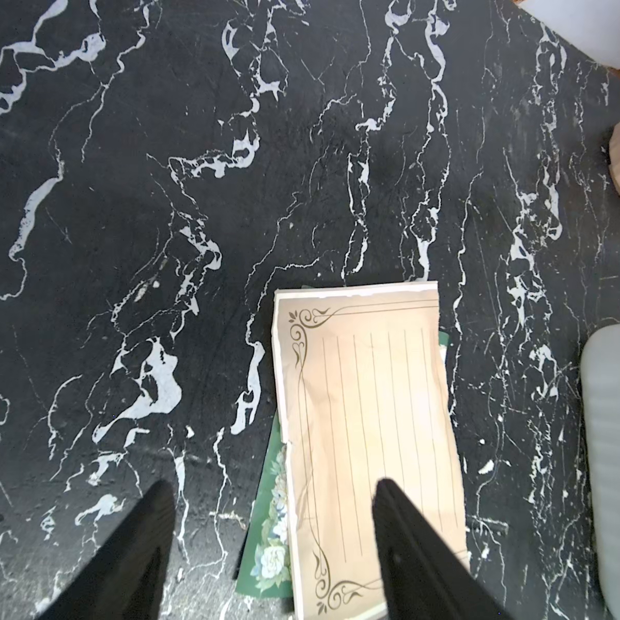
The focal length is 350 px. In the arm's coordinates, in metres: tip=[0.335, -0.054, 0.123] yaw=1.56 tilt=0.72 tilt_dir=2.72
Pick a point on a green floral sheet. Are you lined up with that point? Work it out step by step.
Green floral sheet: pixel (272, 515)
Going straight down, the gripper lands at: (212, 432)
Gap right in the picture ~ 0.036 m
Gap up in the picture ~ -0.045 m
Picture right, in the arm's axes = (cos(yaw), sin(yaw)) = (cos(1.56), sin(1.56)) = (0.011, 1.000)
Picture up, in the arm's axes = (-sin(yaw), cos(yaw)) = (-1.000, 0.011)
Move = gap right * picture right + gap up * picture up = 0.036 * (0.011, 1.000) + (-0.045) * (-1.000, 0.011) = (0.045, 0.036) m
Target = tip + move = (0.335, -0.054) + (0.045, 0.036) = (0.380, -0.018) m
Length of the move = sqrt(0.045**2 + 0.036**2) = 0.058 m
Lined up (within 0.02 m)? 0.058 >= 0.02, so no
